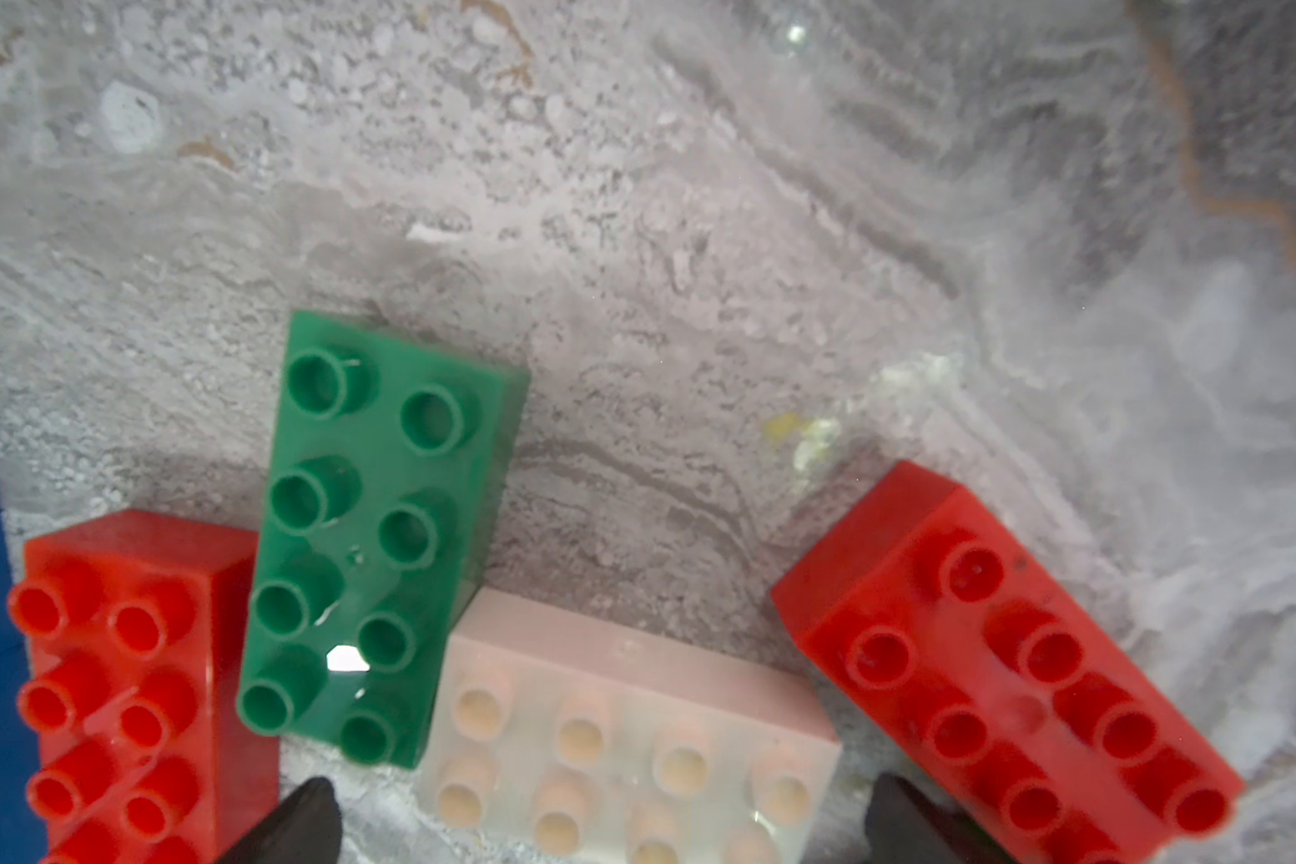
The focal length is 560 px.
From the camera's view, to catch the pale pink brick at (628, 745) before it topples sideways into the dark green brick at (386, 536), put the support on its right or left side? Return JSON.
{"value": "left"}
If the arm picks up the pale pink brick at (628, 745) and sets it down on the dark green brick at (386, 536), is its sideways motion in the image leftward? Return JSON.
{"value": "yes"}
